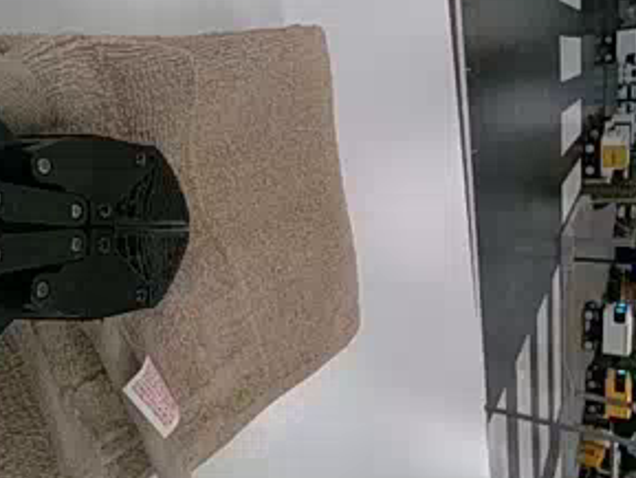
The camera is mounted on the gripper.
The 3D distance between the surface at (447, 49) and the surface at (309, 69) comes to 11.2 inches.
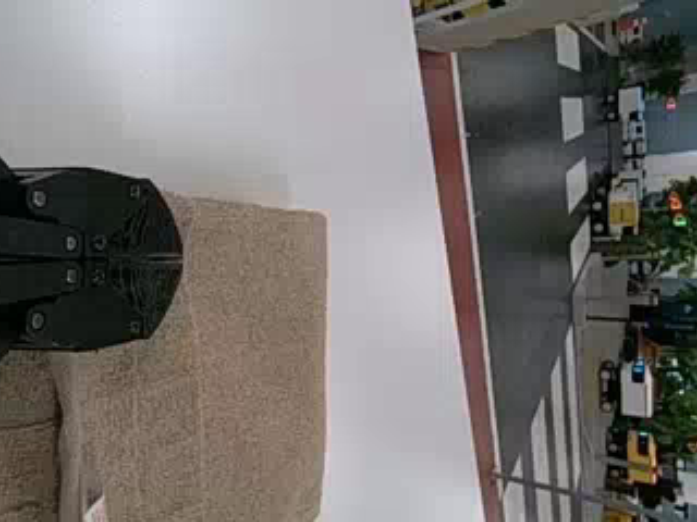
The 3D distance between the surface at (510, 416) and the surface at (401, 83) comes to 144.0 inches.
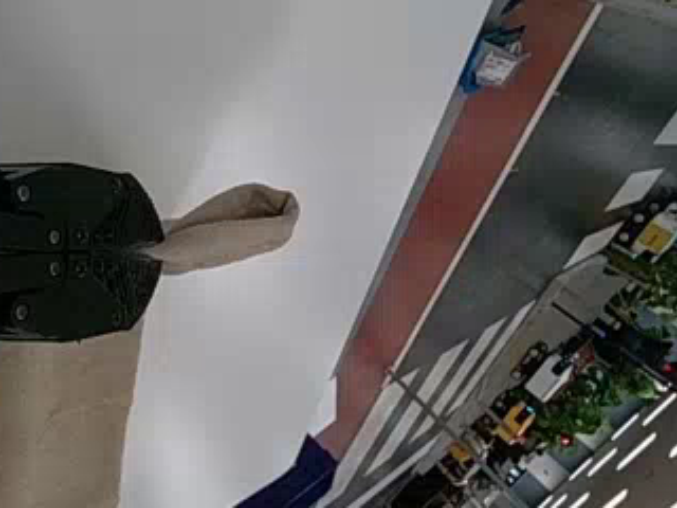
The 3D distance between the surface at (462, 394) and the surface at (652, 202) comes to 179.4 inches.
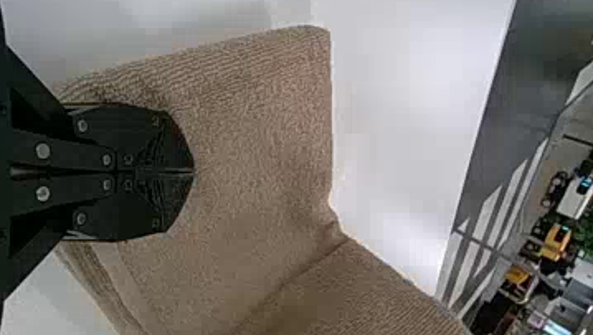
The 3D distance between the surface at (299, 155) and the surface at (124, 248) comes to 4.7 inches.
